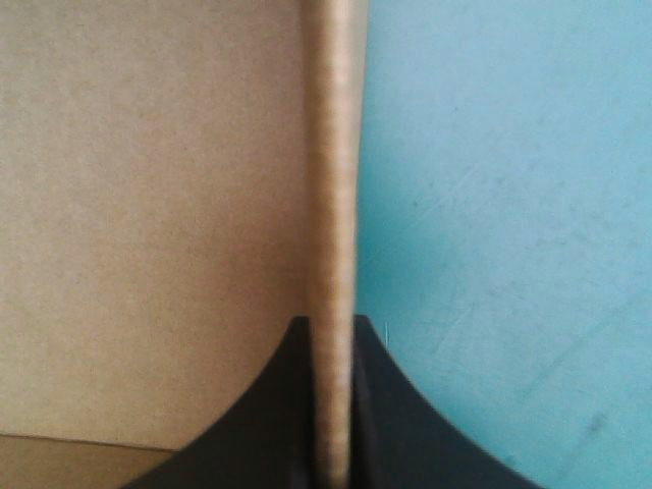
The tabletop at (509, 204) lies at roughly 8.0 inches from the camera.
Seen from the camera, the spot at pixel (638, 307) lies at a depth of 8.1 inches.
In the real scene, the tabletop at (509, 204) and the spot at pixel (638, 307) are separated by 2.6 inches, point to point.
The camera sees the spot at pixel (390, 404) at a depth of 3.2 inches.
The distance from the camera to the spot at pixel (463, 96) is 7.7 inches.
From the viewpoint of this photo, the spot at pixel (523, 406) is 8.4 inches away.
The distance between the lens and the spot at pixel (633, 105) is 7.6 inches.
